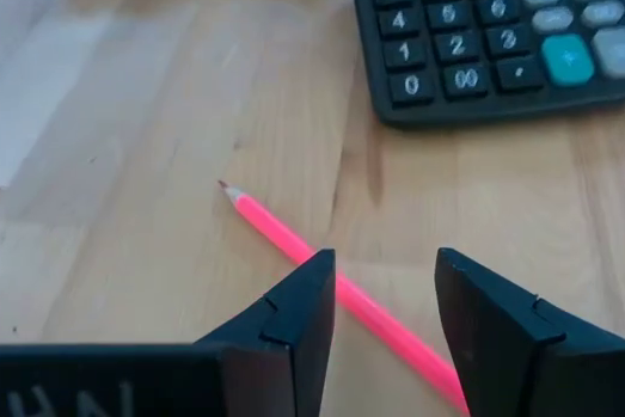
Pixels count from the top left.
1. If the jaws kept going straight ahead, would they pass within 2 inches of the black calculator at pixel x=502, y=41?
No.
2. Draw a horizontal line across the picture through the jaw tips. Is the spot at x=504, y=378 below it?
Yes.
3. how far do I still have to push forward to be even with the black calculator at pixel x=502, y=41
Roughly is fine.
That'd be 3 inches.
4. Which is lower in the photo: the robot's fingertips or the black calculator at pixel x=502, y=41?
The robot's fingertips are lower in the photo.
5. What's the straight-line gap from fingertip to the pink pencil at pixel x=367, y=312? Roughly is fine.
Around 1 inch, I'd say.
